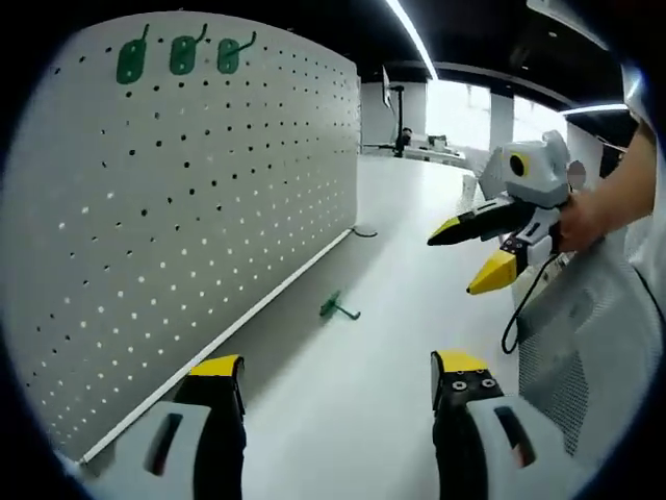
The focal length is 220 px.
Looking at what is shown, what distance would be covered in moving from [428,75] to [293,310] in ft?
19.754

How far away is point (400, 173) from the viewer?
1.103 metres

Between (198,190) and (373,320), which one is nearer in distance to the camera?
(198,190)

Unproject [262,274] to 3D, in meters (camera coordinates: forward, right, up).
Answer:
(0.281, -0.097, -0.026)

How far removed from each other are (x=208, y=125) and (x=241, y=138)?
0.144 ft

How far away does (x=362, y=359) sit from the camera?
8.76 inches

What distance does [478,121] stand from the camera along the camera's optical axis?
12.244 ft

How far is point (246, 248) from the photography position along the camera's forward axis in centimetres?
24.6

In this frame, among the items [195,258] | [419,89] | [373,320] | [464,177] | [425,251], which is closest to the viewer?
[195,258]

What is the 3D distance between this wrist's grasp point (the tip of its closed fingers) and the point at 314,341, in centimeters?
13.5

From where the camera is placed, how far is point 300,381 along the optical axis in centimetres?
19.9

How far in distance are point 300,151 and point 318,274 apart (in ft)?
0.634

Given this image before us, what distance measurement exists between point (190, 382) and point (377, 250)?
1.268 ft

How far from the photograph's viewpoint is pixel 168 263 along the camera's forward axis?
0.160m

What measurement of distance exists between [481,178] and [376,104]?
4.681 m

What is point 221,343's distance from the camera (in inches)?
9.20

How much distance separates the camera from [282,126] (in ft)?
0.771

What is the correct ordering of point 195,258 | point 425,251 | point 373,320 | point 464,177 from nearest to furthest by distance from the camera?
point 195,258 < point 373,320 < point 425,251 < point 464,177

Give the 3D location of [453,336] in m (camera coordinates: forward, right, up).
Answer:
(0.236, 0.148, -0.104)

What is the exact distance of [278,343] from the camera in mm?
243

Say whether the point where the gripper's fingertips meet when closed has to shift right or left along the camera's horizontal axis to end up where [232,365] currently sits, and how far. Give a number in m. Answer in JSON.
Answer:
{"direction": "left", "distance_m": 0.049}

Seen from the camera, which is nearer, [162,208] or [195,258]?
[162,208]

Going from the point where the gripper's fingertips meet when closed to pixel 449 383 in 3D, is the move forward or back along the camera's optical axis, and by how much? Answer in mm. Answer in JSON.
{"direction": "back", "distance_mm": 57}

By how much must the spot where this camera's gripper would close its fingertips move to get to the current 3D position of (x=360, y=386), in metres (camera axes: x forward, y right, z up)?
(0.069, 0.028, -0.083)

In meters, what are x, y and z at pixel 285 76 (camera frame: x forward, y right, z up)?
(0.204, -0.063, 0.223)

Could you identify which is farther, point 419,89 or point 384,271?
point 419,89

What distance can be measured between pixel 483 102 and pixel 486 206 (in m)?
5.850
